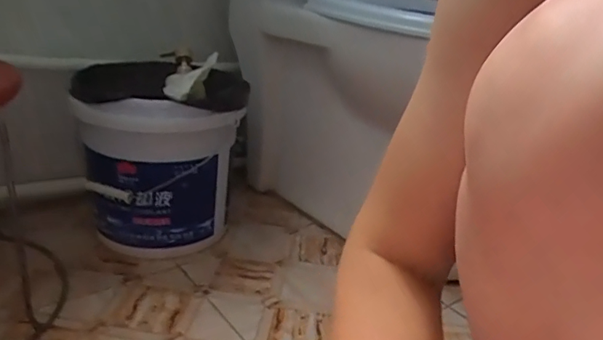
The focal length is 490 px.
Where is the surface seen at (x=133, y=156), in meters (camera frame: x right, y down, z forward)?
(-0.237, -0.019, 0.689)

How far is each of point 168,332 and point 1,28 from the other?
449 millimetres

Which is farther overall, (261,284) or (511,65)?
(261,284)

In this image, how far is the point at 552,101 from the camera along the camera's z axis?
17.4cm

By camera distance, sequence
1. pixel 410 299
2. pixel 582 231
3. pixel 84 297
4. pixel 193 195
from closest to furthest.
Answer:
1. pixel 582 231
2. pixel 410 299
3. pixel 84 297
4. pixel 193 195

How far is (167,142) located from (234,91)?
0.14m

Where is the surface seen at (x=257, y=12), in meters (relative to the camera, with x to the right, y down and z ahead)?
(-0.080, -0.286, 0.886)

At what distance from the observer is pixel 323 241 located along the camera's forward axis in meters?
0.86

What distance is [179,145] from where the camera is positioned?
2.273ft

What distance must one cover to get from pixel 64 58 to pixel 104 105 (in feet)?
0.78

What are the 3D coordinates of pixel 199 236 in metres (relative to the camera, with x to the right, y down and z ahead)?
(-0.167, 0.110, 0.803)

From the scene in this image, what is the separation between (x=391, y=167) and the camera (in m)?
0.34

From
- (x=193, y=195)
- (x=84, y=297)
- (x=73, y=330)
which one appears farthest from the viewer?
(x=193, y=195)

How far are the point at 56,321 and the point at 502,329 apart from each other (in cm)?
57.7

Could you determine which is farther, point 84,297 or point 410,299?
point 84,297

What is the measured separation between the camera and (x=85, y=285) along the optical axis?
70.9cm

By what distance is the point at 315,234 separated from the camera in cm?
89.2

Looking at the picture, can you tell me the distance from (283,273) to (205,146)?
0.765ft

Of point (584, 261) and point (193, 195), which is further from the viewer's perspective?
point (193, 195)

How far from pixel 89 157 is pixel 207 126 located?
0.594 ft

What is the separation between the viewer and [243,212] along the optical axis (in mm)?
945

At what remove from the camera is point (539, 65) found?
17.7cm

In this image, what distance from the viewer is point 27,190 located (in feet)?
2.73
